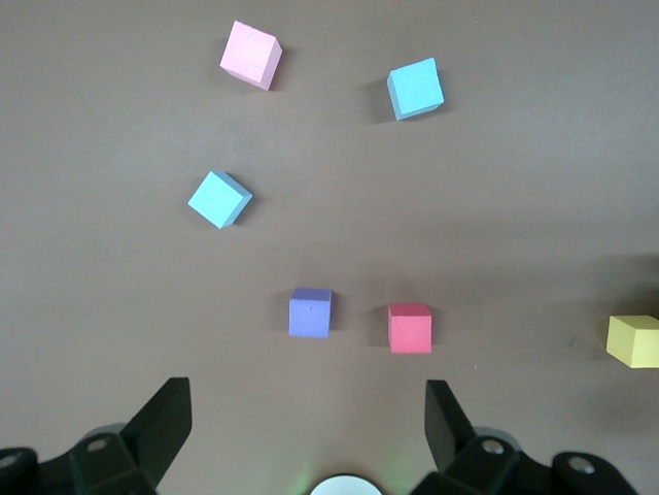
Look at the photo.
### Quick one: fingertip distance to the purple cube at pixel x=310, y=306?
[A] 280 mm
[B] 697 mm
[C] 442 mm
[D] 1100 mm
C

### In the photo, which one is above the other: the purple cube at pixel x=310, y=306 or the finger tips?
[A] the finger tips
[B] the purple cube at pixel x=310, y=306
B

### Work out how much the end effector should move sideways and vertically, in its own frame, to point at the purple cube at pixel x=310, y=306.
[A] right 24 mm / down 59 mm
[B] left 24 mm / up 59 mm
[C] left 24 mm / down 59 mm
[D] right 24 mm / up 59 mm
C

